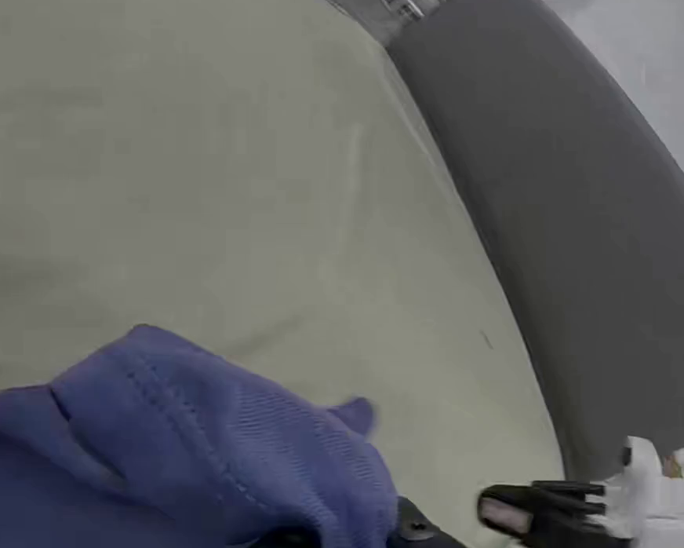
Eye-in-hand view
Input: The spot at pixel <645, 398> or the spot at pixel <45, 377>: which one is nearer the camera?
A: the spot at pixel <45, 377>
B: the spot at pixel <645, 398>
Output: A
Input: Estimate how far from the lens the spot at pixel <307, 333> is.
A: 160 mm
B: 95 mm
C: 447 mm
D: 267 mm
Output: C
Input: How far from the camera would you say the spot at pixel <345, 352> is?
A: 799 mm
B: 479 mm
Output: B
Input: How much distance separates the camera from the spot at pixel <512, 169>?
A: 1022 mm
B: 466 mm
Output: A
Input: From the camera's point of view, which is nearer: the spot at pixel <80, 320> or the spot at pixel <460, 501>?
A: the spot at pixel <80, 320>
B: the spot at pixel <460, 501>
Output: A
